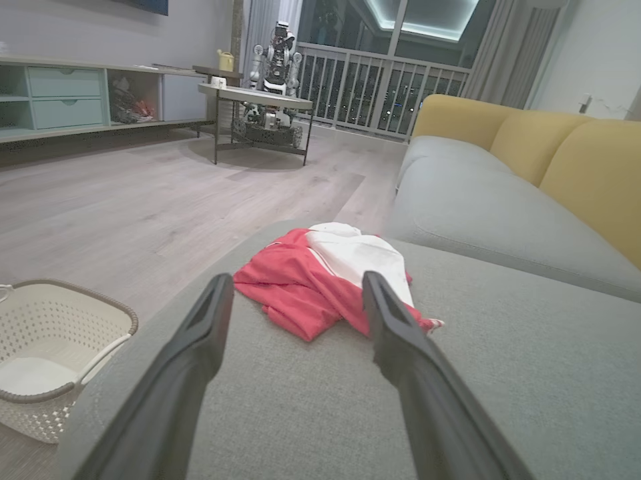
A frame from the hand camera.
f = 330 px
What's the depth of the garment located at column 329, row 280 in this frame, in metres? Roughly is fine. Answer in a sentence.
In camera coordinates, the garment located at column 329, row 280 has a depth of 0.33 metres.
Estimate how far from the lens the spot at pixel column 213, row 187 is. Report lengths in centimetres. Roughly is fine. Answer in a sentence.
The spot at pixel column 213, row 187 has a depth from the camera of 175 centimetres.
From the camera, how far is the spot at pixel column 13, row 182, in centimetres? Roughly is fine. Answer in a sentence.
Relative to the camera, the spot at pixel column 13, row 182 sits at a depth of 134 centimetres.
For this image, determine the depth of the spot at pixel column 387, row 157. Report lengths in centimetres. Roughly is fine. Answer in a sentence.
Along the camera's viewing axis, the spot at pixel column 387, row 157 is 357 centimetres out.
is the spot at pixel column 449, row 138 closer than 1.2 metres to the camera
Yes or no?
no
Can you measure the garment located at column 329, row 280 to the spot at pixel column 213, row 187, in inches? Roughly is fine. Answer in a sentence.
Between the garment located at column 329, row 280 and the spot at pixel column 213, row 187, the distance is 62 inches.
